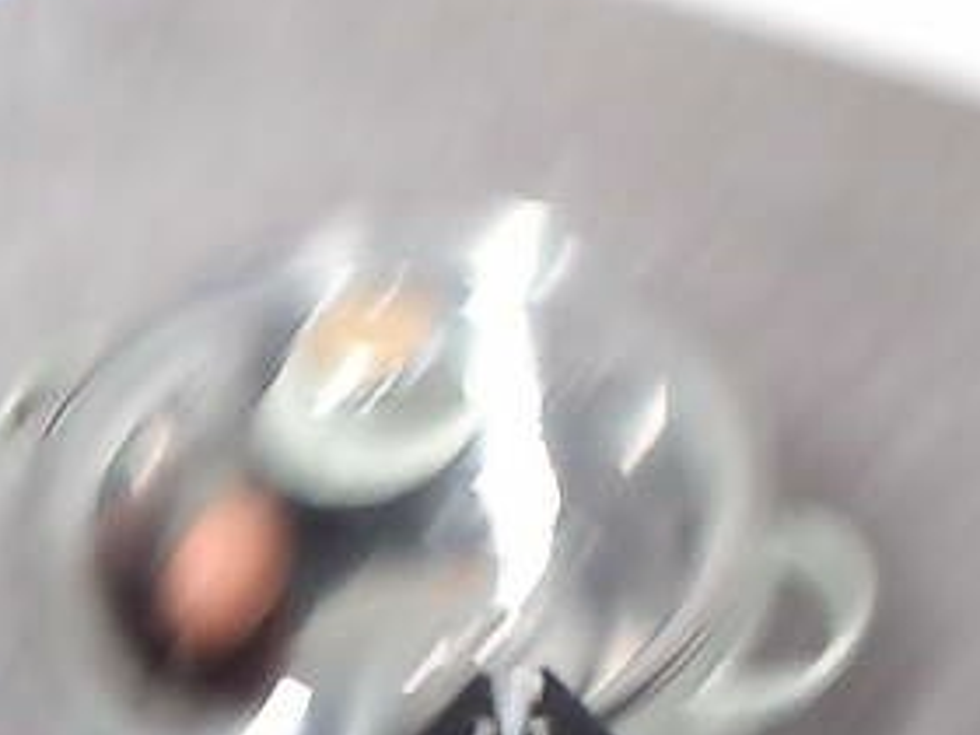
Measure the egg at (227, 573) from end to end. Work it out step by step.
Real size ≈ 6.2 cm
Edge pixels: (165, 636), (286, 515)
Size in pixels = √((286 - 165)² + (636 - 515)²) = 171 px
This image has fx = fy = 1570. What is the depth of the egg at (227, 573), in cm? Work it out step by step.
Depth = focal length × real size / size in pixels = 1570 × 6.2 / 171 = 56.9 cm
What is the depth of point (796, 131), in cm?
83.4
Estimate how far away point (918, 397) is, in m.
0.699
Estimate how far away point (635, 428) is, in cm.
52.8
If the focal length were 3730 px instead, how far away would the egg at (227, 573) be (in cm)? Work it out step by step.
Depth = focal length × real size / size in pixels = 3730 × 6.2 / 171 = 135.2 cm
